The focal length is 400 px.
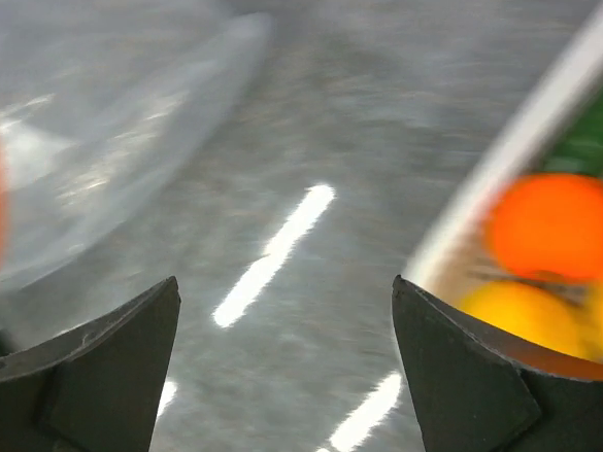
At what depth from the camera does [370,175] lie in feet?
1.086

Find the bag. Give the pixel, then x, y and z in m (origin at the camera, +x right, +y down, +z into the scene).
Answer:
[96, 119], at (-0.218, -0.113, 0.422)

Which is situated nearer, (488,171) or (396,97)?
(488,171)

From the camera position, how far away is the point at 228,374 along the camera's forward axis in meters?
0.367

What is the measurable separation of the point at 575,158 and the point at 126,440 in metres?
0.276

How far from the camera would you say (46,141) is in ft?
1.457

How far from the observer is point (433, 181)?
1.036ft

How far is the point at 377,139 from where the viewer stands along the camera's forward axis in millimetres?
330

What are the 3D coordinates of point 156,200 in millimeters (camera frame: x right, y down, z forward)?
(-144, -26, 396)

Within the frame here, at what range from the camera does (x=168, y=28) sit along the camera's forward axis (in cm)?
39.6

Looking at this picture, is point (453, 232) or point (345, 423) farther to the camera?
point (345, 423)

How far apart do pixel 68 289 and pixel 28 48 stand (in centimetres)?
28.4

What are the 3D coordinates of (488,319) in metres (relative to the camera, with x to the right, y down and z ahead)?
(0.114, 0.058, 0.248)

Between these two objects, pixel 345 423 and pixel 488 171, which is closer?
pixel 488 171

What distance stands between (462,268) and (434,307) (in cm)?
19.3

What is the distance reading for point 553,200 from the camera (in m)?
0.223

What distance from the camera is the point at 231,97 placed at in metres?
0.372

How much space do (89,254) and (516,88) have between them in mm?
425
